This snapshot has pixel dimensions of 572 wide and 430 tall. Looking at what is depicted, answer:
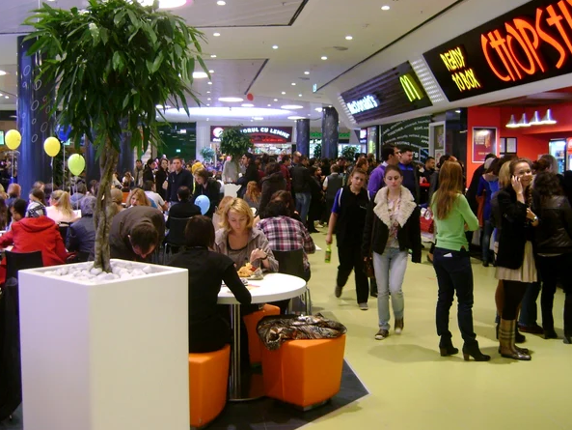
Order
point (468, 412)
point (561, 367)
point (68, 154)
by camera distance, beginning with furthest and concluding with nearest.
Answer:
point (68, 154) → point (561, 367) → point (468, 412)

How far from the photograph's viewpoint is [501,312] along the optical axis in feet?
16.4

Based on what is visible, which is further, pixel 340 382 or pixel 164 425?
pixel 340 382

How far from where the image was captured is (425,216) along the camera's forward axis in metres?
7.24

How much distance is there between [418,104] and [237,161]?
433cm

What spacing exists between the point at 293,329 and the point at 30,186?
27.2 ft

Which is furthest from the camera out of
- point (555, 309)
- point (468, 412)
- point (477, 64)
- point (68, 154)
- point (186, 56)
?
point (68, 154)

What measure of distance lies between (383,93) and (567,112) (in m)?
4.44

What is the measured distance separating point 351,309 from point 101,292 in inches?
171

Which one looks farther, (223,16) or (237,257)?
(223,16)

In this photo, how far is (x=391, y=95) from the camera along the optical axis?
544 inches

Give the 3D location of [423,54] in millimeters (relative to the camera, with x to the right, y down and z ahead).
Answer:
(2340, -2719, 10885)

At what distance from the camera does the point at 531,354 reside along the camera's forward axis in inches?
201

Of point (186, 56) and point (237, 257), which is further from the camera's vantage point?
point (237, 257)

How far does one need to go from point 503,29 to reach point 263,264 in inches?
209

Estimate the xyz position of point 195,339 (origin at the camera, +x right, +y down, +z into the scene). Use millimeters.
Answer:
(-507, 695, 3573)

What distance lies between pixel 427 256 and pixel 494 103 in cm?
328

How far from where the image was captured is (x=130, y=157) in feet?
52.0

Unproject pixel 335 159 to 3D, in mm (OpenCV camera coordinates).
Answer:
(1370, -1534, 17865)

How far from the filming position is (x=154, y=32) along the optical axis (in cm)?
250

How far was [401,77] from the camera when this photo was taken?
41.2ft

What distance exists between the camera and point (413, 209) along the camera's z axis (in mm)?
5260

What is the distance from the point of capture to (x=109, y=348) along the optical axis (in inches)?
96.4
